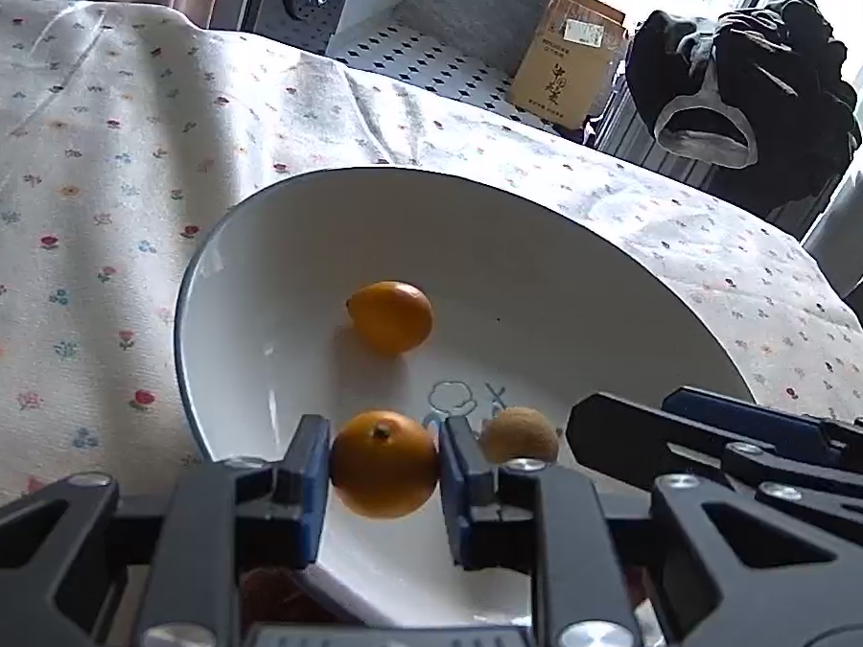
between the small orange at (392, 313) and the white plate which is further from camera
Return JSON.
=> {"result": "white plate"}
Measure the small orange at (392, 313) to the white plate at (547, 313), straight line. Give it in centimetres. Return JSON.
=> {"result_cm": 7}
